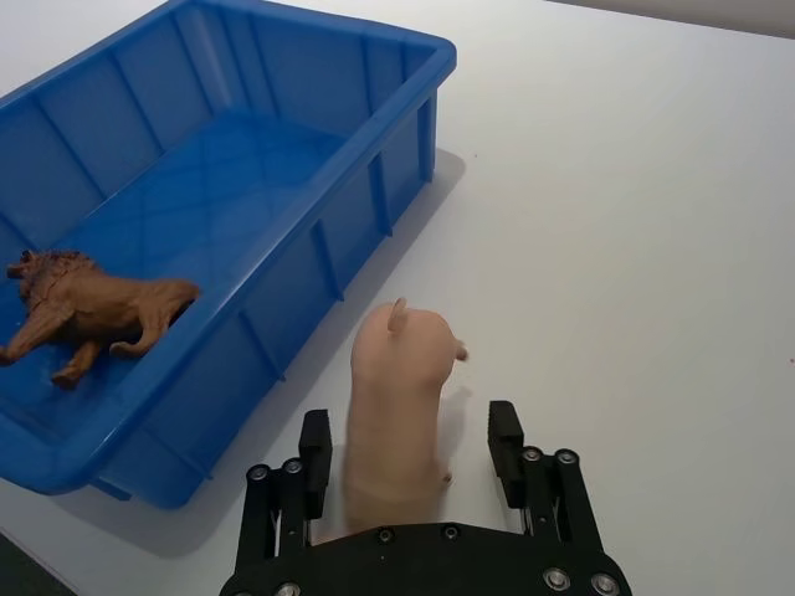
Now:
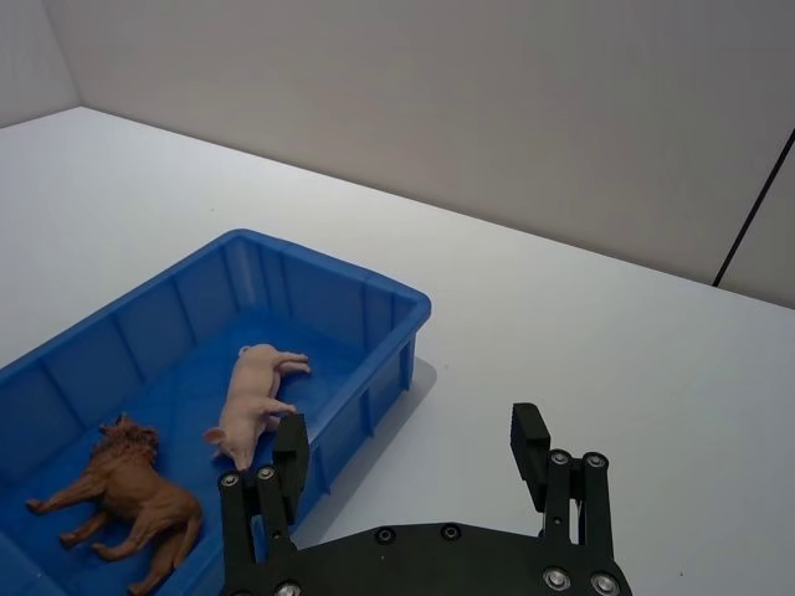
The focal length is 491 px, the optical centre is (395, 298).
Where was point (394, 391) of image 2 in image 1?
[414, 185]
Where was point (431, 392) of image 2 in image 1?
[458, 187]
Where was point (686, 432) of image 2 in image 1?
[790, 206]
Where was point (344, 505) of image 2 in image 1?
[361, 313]
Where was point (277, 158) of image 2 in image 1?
out of view
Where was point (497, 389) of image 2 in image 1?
[542, 175]
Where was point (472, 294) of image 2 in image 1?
[503, 76]
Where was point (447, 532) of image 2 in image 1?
on the gripper
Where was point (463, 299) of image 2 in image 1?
[492, 82]
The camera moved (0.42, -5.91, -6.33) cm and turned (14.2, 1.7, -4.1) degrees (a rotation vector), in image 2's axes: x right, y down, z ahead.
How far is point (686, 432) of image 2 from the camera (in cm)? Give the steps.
Same point in image 1: (790, 206)
Lens distortion: small
With the camera's turn undone = (790, 206) rotated by (-14.2, -1.7, 4.1) degrees = (765, 356)
Parallax in x = 765 - 686 = 79 px
Pixels from centre = 765 - 395 = 370 px
Depth = (focal length × move right - pixels from centre × move ahead) / parallax = (491 × 0.42 - 370 × (-6.33)) / 79 = (206.22 - (-2342.1)) / 79 = 2548.32 / 79 = 32.3 cm
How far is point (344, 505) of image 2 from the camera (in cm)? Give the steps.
Same point in image 1: (361, 313)
Lens distortion: small
With the camera's turn undone = (361, 313) rotated by (-14.2, -1.7, 4.1) degrees = (339, 435)
Parallax in y = 435 - 505 = -70 px
Pixels from centre = 435 - 298 = 137 px
Depth = (focal length × move down - pixels from centre × move ahead) / parallax = (491 × (-5.91) - 137 × (-6.33)) / (-70) = (-2901.81 - (-867.21)) / (-70) = -2034.6 / (-70) = 29.1 cm
